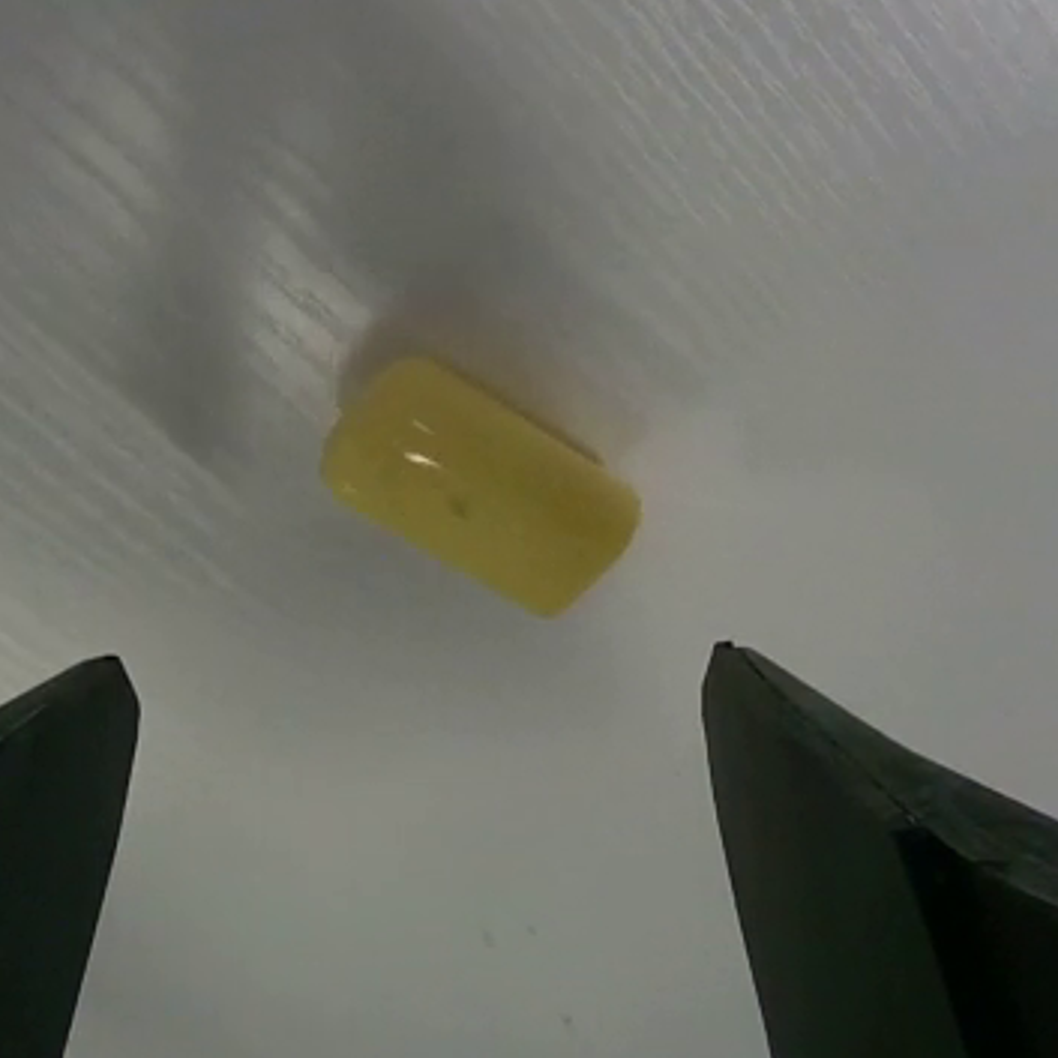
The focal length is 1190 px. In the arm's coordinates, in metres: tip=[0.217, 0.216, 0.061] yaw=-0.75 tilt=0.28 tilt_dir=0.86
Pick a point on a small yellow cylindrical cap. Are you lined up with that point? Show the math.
Small yellow cylindrical cap: pixel (484, 481)
Where the gripper would land: (426, 518)
Error right in the image ≈ 0.008 m
Error up in the image ≈ 0.017 m
Image right, in the arm's axes = (cos(yaw), sin(yaw)) = (cos(-0.75), sin(-0.75)) = (0.732, -0.682)
Image up, in the arm's axes = (-sin(yaw), cos(yaw)) = (0.682, 0.732)
Move = error right × image right + error up × image up = 0.008 × (0.732, -0.682) + 0.017 × (0.682, 0.732) = (0.017, 0.007) m
Goal = tip + move = (0.217, 0.216) + (0.017, 0.007) = (0.234, 0.223) m
Length of the move = √(0.017² + 0.007²) = 0.018 m
Lined up (within 0.02 m)? 0.018 < 0.02, so yes
